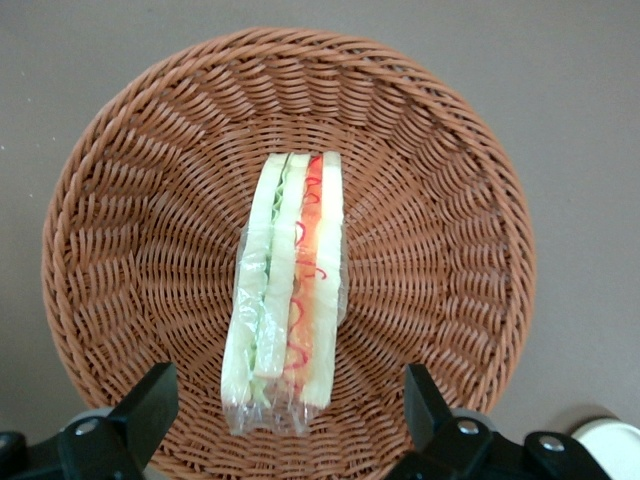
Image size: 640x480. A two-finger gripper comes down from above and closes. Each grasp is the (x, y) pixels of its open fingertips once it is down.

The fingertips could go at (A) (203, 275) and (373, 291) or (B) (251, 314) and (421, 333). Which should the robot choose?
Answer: A

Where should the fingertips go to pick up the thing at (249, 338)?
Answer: [[214, 272], [363, 280]]

